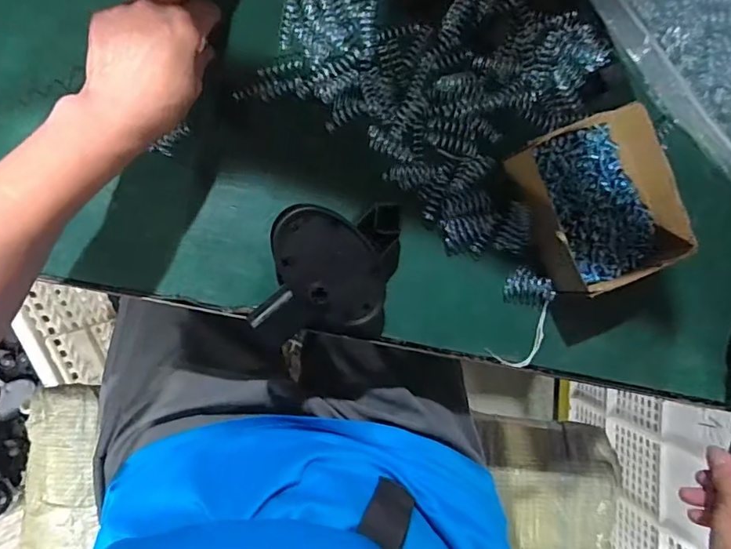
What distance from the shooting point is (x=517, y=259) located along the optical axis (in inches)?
17.01

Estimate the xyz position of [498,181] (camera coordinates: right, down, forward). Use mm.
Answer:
(109, -77, 425)

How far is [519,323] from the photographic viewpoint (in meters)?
0.439

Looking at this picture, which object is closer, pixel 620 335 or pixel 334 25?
pixel 334 25

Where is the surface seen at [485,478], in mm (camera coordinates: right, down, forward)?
(114, 196, 492)

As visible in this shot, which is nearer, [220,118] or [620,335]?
[220,118]

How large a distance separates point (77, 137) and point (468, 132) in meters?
0.290

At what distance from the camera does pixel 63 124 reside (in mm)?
294

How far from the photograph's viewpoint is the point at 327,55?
0.405 metres

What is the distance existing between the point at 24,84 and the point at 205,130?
139 millimetres

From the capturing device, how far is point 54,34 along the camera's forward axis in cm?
37.6

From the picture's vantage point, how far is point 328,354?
51.5cm

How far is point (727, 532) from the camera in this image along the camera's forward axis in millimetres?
393

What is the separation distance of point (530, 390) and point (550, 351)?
32.56 inches

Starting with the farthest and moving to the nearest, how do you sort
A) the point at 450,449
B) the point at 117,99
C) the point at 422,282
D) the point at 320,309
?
the point at 450,449 → the point at 422,282 → the point at 320,309 → the point at 117,99

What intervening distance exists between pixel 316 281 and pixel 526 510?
0.422m

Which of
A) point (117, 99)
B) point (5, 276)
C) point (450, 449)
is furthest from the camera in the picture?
point (450, 449)

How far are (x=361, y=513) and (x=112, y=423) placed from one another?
261 mm

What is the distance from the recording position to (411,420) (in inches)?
18.40

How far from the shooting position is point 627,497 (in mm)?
938

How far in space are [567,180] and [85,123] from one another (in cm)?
36.5

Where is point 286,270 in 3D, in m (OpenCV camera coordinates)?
(-0.058, -0.003, 0.364)

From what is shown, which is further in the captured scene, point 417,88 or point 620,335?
point 620,335
